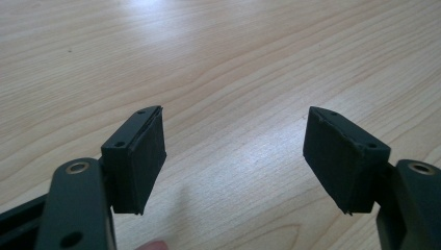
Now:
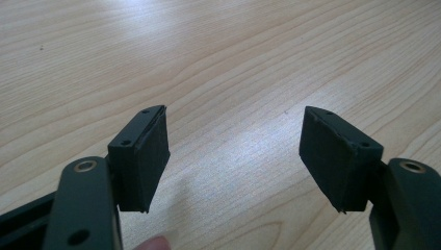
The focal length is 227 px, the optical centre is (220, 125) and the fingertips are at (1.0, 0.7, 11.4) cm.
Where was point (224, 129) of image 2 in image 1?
[243, 132]
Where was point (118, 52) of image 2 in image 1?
[141, 55]
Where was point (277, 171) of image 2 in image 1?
[295, 174]
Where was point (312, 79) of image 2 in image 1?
[330, 86]
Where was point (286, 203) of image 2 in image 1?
[304, 206]
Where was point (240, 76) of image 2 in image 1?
[259, 81]
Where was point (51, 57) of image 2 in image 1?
[78, 59]
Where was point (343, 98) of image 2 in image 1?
[361, 105]
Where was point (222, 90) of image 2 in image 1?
[241, 94]
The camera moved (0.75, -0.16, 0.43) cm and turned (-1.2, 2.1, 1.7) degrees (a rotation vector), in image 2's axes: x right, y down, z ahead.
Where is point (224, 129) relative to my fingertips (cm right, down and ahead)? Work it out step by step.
In image 1: (243, 132)
Lens distortion: small
Without the rotation = (243, 132) rotated by (1.2, -2.1, -1.7) degrees = (235, 127)
Disparity in x = 235 - 224 = 11 px
Pixels from centre = 235 - 220 = 15 px
Depth = (focal length · move right - pixels from centre · move ahead) / disparity = (227 · 0.75 - 15 · 0.43) / 11 = (170.25 - 6.45) / 11 = 163.8 / 11 = 14.9 cm
Right of the camera = (x - centre x) · depth / focal length = (224 - 220) · 14.9 / 227 = 0.3 cm
Down from the camera = (y - centre y) · depth / focal length = (129 - 125) · 14.9 / 227 = 0.3 cm
From the fingertips = (right, down, depth) - fingertips = (0.3, 0.3, 14.9) - (1.0, 0.7, 11.4) = (-0.7, -0.4, 3.5) cm
If I closed now, would that point be between the fingertips? no
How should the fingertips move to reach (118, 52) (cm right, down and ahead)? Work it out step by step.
In image 1: (141, 55)
Lens distortion: small
Without the rotation = (141, 55) rotated by (1.2, -2.1, -1.7) degrees = (129, 51)
Disparity in x = 129 - 118 = 11 px
Pixels from centre = 129 - 220 = -91 px
Depth = (focal length · move right - pixels from centre · move ahead) / disparity = (227 · 0.75 - (-91) · 0.43) / 11 = (170.25 - (-39.13)) / 11 = 209.38 / 11 = 19.0 cm
Right of the camera ≈ -8.7 cm
Down from the camera ≈ -6.1 cm
From the fingertips = (right, down, depth) - fingertips = (-8.7, -6.1, 19.0) - (1.0, 0.7, 11.4) = (-9.7, -6.8, 7.6) cm
If I closed now, would that point be between the fingertips? no
